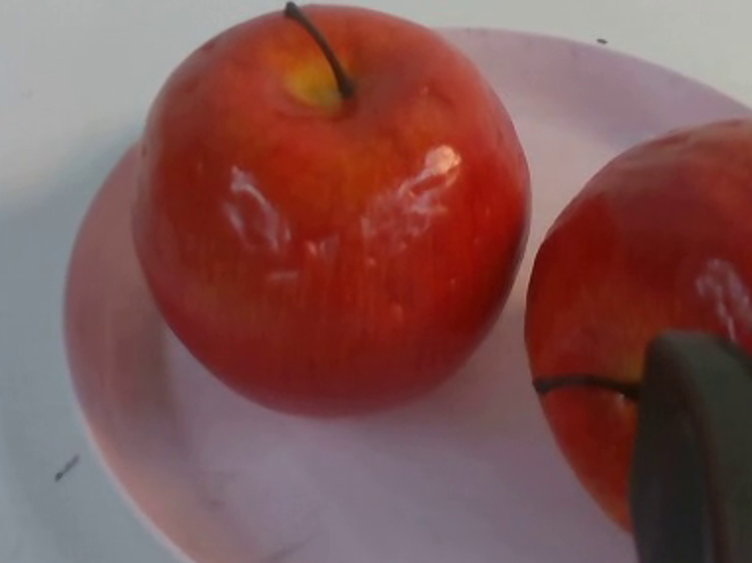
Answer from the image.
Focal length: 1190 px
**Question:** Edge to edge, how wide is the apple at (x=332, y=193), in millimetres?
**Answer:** Maybe 76 mm.

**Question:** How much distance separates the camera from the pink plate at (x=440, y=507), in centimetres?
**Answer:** 23.5 cm, roughly.

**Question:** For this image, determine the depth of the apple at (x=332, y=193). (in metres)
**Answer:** Its depth is about 0.207 m.

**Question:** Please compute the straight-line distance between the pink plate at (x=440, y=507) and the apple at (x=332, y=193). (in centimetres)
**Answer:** Roughly 7.2 cm in a straight line.

